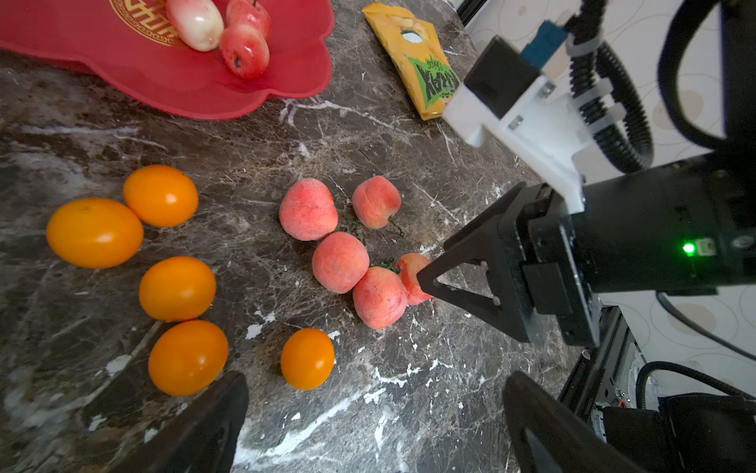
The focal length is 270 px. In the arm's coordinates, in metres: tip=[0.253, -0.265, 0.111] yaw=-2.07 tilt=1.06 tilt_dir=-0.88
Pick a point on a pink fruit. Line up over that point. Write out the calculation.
Pink fruit: at (340, 258)
Where the gripper would land: (299, 384)
Error right in the image ≈ 0.014 m
Error up in the image ≈ 0.071 m
Image right, in the arm's axes = (cos(yaw), sin(yaw)) = (cos(-2.07), sin(-2.07)) = (-0.479, -0.878)
Image up, in the arm's axes = (-sin(yaw), cos(yaw)) = (0.878, -0.479)
Move = error right × image right + error up × image up = 0.014 × (-0.479, -0.878) + 0.071 × (0.878, -0.479) = (0.056, -0.046) m
Target = tip + move = (0.253, -0.265) + (0.056, -0.046) = (0.309, -0.311) m
Length of the move = √(0.056² + (-0.046)²) = 0.072 m
Lined up already (within 0.02 m)? 0.072 ≥ 0.02, so no
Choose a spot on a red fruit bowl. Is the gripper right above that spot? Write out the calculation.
Red fruit bowl: at (116, 38)
Where the gripper would land: (299, 384)
Error right in the image ≈ -0.149 m
Error up in the image ≈ 0.199 m
Image right, in the arm's axes = (cos(yaw), sin(yaw)) = (cos(-2.07), sin(-2.07)) = (-0.479, -0.878)
Image up, in the arm's axes = (-sin(yaw), cos(yaw)) = (0.878, -0.479)
Move = error right × image right + error up × image up = -0.149 × (-0.479, -0.878) + 0.199 × (0.878, -0.479) = (0.246, 0.036) m
Target = tip + move = (0.253, -0.265) + (0.246, 0.036) = (0.499, -0.229) m
Length of the move = √(0.246² + 0.036²) = 0.249 m
Lined up (within 0.02 m)? 0.249 ≥ 0.02, so no
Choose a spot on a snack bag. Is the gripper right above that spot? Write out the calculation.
Snack bag: at (408, 36)
Where the gripper would land: (299, 384)
Error right in the image ≈ 0.105 m
Error up in the image ≈ 0.417 m
Image right, in the arm's axes = (cos(yaw), sin(yaw)) = (cos(-2.07), sin(-2.07)) = (-0.479, -0.878)
Image up, in the arm's axes = (-sin(yaw), cos(yaw)) = (0.878, -0.479)
Move = error right × image right + error up × image up = 0.105 × (-0.479, -0.878) + 0.417 × (0.878, -0.479) = (0.316, -0.292) m
Target = tip + move = (0.253, -0.265) + (0.316, -0.292) = (0.569, -0.557) m
Length of the move = √(0.316² + (-0.292)²) = 0.430 m
Lined up (within 0.02 m)? 0.430 ≥ 0.02, so no
